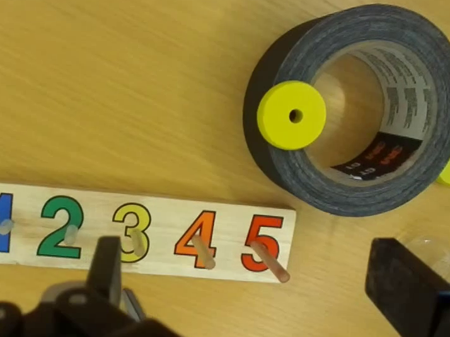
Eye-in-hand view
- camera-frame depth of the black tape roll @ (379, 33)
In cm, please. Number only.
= 25.3
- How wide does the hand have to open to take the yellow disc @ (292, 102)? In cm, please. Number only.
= 3.7
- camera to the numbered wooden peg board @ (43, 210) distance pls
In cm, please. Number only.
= 29.8
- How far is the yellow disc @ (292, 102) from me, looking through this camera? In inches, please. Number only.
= 9.6
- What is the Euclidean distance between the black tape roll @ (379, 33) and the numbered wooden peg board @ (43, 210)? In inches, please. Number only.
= 8.8
